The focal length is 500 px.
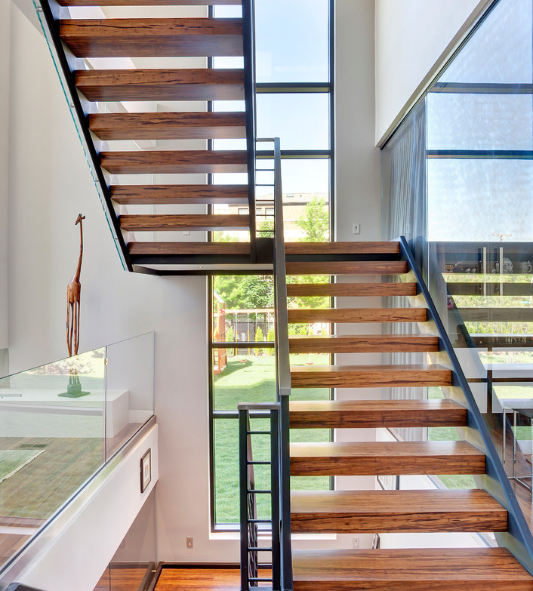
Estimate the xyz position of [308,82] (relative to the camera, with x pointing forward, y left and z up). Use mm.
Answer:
(5472, -455, 2309)

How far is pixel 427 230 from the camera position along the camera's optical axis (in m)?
3.63

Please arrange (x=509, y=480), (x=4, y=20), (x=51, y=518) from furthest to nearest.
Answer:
(x=4, y=20)
(x=51, y=518)
(x=509, y=480)

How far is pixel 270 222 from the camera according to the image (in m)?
5.16

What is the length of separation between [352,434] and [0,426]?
3.75 metres

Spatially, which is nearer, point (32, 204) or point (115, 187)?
point (115, 187)

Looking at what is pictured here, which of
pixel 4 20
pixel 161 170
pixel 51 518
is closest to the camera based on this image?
pixel 51 518

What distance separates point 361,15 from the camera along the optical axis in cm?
538

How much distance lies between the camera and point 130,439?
4.59 meters

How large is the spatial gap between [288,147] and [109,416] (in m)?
3.30

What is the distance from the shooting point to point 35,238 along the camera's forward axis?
212 inches

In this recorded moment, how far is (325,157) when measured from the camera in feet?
18.0

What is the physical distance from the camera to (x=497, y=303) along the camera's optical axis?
254cm

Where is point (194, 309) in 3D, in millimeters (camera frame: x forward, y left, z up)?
(5360, 765, -145)

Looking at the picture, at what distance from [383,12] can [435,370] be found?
3773 mm

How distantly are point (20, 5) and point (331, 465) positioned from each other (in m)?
2.85

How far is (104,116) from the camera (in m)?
3.10

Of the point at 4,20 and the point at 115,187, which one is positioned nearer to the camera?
the point at 115,187

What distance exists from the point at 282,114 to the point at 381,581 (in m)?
4.64

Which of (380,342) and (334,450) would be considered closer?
(334,450)

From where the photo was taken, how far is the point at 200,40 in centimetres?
273

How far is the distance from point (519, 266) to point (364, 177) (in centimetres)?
321

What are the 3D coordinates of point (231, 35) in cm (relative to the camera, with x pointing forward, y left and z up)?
(268, 19, 138)
